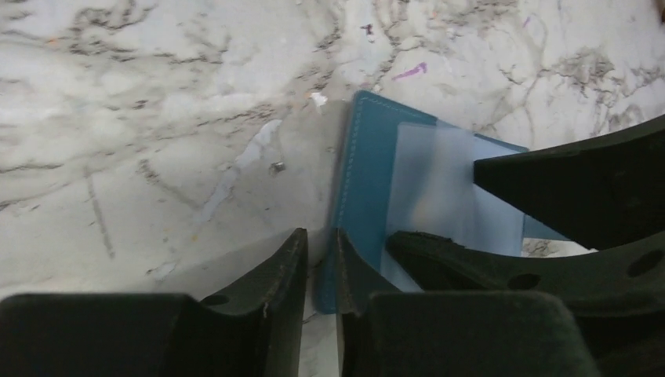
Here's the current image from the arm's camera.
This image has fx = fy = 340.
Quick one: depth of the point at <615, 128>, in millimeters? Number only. 327
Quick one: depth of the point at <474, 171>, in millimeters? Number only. 196
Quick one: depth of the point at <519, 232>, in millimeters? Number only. 229
